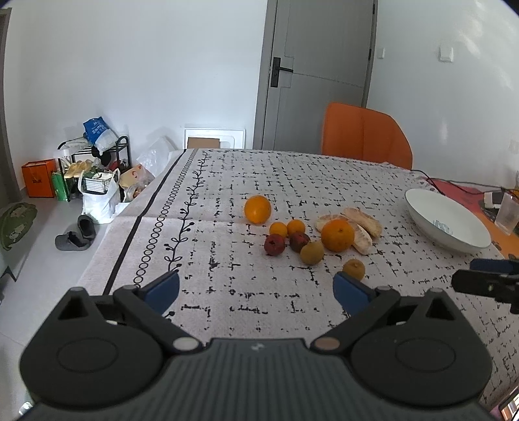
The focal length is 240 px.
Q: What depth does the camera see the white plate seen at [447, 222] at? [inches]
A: It's about 15.2 inches away.
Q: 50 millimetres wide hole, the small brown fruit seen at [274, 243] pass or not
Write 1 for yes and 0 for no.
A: 1
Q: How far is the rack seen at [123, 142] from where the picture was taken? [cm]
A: Maybe 162.8 centimetres.
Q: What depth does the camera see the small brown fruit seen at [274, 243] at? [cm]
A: Around 27.3 centimetres.
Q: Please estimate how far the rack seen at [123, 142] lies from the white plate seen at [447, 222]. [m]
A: Close to 2.004 metres.
